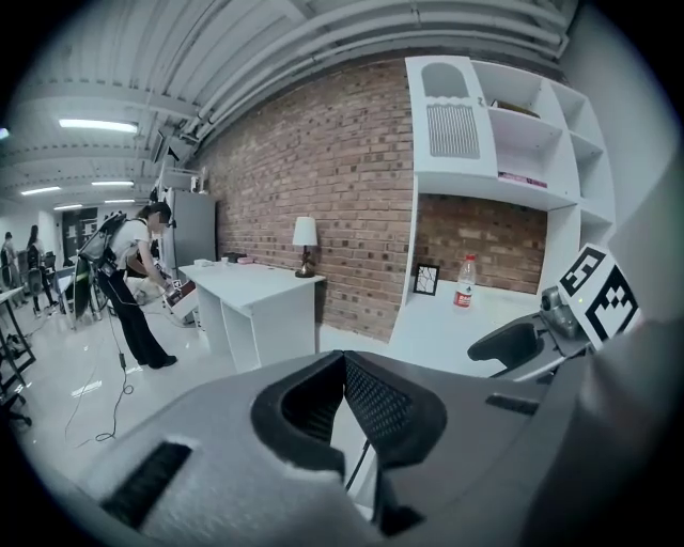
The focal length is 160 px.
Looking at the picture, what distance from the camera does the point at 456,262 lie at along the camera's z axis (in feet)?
2.45

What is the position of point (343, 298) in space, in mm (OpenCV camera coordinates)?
(12, 173, 1082)

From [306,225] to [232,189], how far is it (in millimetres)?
1299

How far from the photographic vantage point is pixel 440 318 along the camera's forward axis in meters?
0.51

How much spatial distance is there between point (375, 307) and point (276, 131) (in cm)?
167.2

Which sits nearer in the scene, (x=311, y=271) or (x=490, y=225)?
(x=490, y=225)

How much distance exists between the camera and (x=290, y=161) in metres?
1.08

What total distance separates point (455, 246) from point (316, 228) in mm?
856

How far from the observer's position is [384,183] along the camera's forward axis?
2.753ft

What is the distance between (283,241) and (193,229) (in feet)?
4.00

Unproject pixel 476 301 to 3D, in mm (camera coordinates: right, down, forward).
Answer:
(623, 134, 618)

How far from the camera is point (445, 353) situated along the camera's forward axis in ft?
1.08

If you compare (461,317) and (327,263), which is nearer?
(461,317)

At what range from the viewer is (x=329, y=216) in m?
1.02

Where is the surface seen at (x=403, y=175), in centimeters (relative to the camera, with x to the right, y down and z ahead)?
(34.2, -54.2, 78.5)

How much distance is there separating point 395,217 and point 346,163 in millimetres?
469

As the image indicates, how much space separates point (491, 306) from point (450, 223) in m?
0.45

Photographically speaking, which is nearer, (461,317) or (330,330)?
(461,317)

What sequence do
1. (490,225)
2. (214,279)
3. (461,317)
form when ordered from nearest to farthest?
(461,317) < (490,225) < (214,279)

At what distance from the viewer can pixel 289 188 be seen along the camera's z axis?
112.7 centimetres

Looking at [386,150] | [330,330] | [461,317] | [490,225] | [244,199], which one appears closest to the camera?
[461,317]

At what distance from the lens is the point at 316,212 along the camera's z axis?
1.06 m

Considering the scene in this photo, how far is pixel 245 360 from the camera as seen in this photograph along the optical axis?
3.066ft
